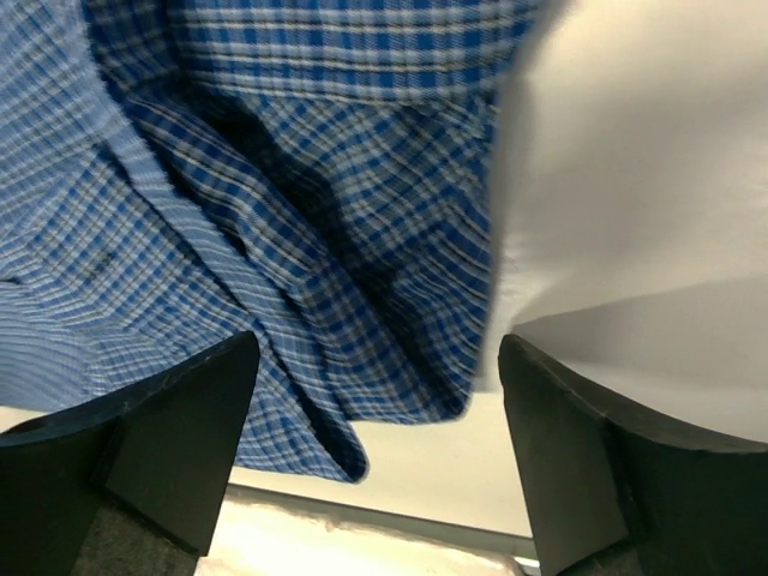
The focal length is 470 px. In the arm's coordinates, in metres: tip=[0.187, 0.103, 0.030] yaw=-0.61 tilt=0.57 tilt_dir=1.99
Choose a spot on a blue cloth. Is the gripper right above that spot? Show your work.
Blue cloth: at (225, 167)
Where the gripper would land: (376, 344)
Error right in the image ≈ -0.039 m
Error up in the image ≈ 0.054 m
Image right, in the arm's axes = (cos(yaw), sin(yaw)) = (cos(-0.61), sin(-0.61)) = (0.820, -0.573)
Image up, in the arm's axes = (-sin(yaw), cos(yaw)) = (0.573, 0.820)
Move = error right × image right + error up × image up = -0.039 × (0.820, -0.573) + 0.054 × (0.573, 0.820) = (-0.001, 0.067) m
Target = tip + move = (0.187, 0.103) + (-0.001, 0.067) = (0.186, 0.170) m
Distance to move = √((-0.001)² + 0.067²) = 0.067 m
Lined up (within 0.02 m)? 0.067 ≥ 0.02, so no
